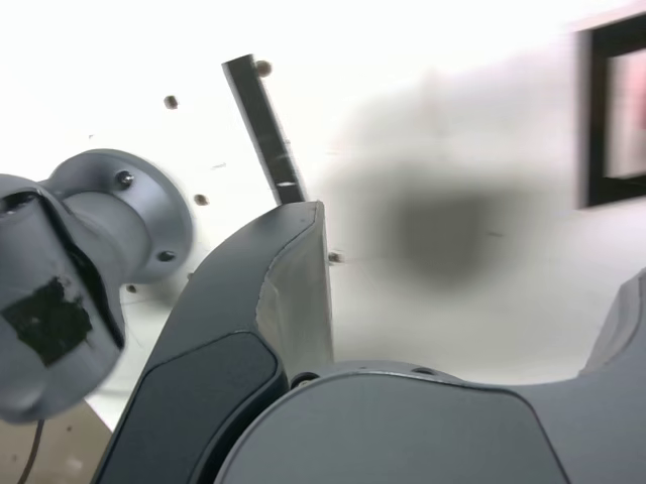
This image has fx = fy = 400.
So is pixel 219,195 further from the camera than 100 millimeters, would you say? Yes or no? Yes
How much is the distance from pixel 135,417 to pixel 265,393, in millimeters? 21 millimeters
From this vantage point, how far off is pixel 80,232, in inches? 8 inches
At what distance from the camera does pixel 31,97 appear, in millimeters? 253 millimeters
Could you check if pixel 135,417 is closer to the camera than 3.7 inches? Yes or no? Yes
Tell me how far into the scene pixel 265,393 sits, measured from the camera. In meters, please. 0.06 meters
